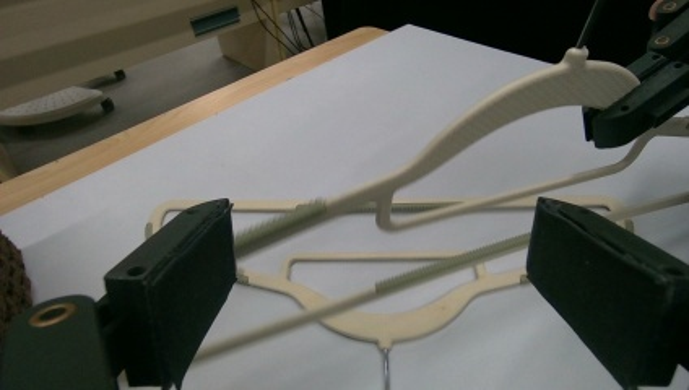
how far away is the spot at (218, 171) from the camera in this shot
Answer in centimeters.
about 36.4cm
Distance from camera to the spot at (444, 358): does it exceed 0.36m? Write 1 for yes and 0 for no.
0
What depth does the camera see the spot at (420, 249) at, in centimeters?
about 28.2cm
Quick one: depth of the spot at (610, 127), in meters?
about 0.156m
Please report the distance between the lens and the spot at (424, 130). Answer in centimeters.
about 39.8cm
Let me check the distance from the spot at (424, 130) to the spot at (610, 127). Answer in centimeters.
about 24.7cm
